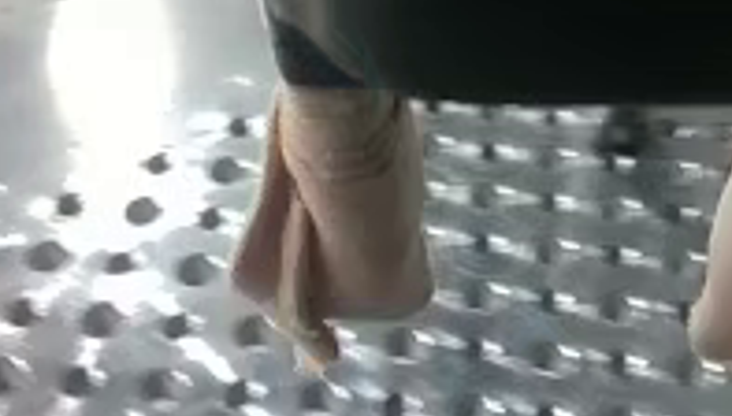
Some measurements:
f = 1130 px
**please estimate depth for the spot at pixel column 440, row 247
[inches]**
The spot at pixel column 440, row 247 has a depth from the camera of 9.2 inches.

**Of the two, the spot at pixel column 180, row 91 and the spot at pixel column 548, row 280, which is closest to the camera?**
Depth-wise, of the spot at pixel column 180, row 91 and the spot at pixel column 548, row 280, the nearer is the spot at pixel column 548, row 280.

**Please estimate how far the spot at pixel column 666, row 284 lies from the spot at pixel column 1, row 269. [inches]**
The spot at pixel column 666, row 284 and the spot at pixel column 1, row 269 are 5.2 inches apart.

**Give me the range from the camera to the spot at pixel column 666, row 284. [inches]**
The spot at pixel column 666, row 284 has a depth from the camera of 9.0 inches.

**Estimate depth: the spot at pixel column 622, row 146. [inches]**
In this image, the depth of the spot at pixel column 622, row 146 is roughly 10.1 inches.

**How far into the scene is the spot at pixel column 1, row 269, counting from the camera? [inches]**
The distance from the camera to the spot at pixel column 1, row 269 is 9.0 inches.

